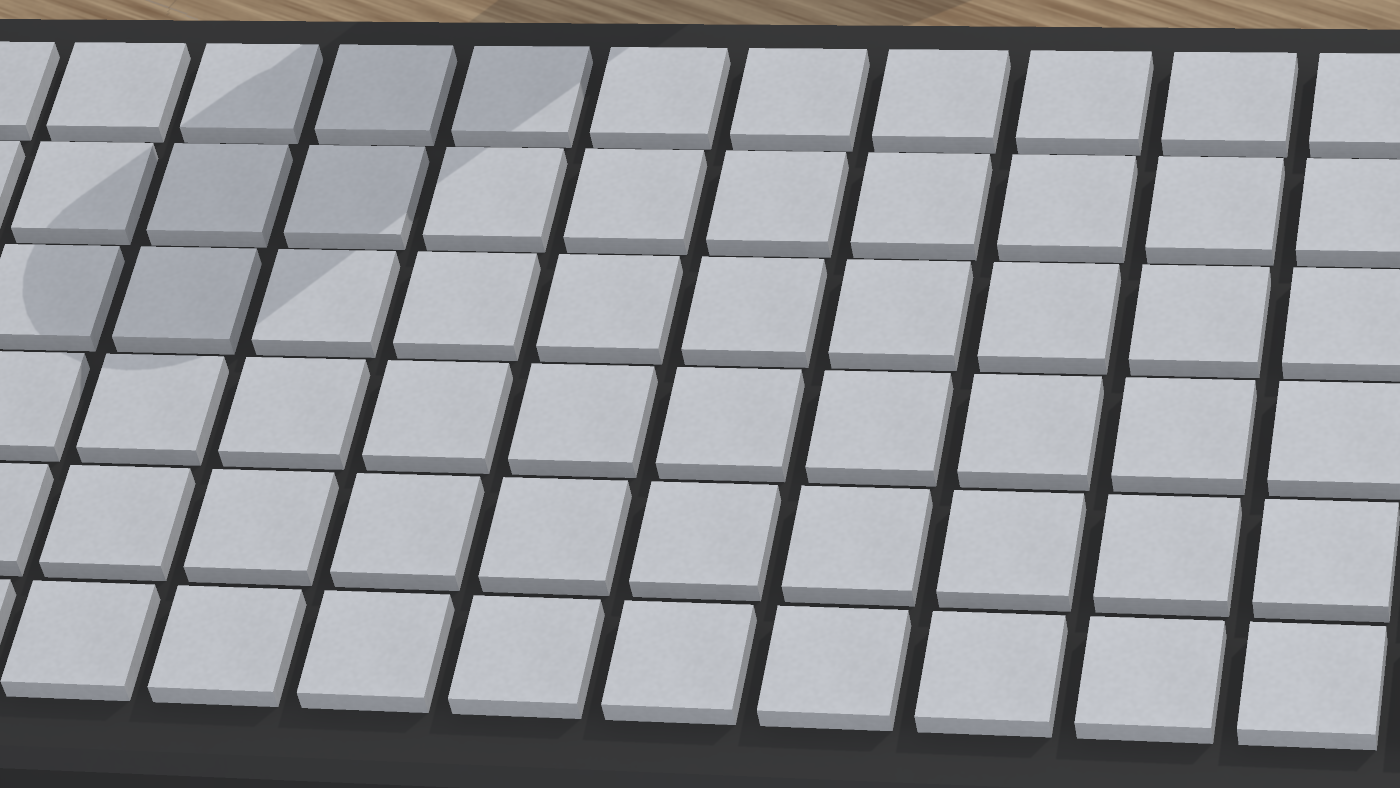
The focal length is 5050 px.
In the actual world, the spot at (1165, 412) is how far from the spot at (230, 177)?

13.4cm.

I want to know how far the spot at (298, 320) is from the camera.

65.3cm.

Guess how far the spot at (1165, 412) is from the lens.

62.0cm.

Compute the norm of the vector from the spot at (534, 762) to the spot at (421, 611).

2.7cm.

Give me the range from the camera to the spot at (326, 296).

65.5cm.

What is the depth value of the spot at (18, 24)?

70.4cm.

